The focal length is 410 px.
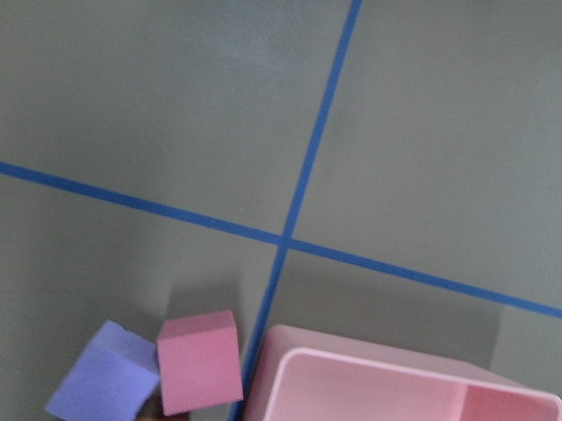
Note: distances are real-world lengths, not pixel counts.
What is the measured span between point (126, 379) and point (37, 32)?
29.7cm

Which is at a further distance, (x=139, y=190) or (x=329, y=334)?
(x=329, y=334)

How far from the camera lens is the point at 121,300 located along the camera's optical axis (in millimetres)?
357

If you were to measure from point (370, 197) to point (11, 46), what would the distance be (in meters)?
0.347

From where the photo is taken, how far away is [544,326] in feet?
1.462

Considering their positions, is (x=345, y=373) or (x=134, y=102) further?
(x=345, y=373)

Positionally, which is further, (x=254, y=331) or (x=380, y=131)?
(x=380, y=131)

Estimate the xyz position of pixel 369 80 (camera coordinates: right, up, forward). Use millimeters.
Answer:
(88, 129, 405)

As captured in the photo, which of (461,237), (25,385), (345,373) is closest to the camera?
(25,385)

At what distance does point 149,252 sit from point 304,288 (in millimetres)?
148

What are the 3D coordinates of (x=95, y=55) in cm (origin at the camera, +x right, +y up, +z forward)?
(-16.2, 13.4, 35.3)

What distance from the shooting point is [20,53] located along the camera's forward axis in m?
0.341

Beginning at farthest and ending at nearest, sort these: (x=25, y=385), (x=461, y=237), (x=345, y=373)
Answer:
(x=461, y=237) → (x=345, y=373) → (x=25, y=385)

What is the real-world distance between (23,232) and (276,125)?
0.239 metres

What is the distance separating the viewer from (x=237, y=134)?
1.242 ft

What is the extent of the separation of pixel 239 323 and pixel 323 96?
232 millimetres

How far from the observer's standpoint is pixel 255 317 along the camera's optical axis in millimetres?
381

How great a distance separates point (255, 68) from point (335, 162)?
117mm

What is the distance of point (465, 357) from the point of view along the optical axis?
42.6cm

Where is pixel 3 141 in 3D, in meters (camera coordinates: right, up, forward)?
(-0.233, 0.057, 0.338)

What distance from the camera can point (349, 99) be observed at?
0.400 m

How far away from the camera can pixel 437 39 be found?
42.0 centimetres

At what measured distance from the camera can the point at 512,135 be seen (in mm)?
438
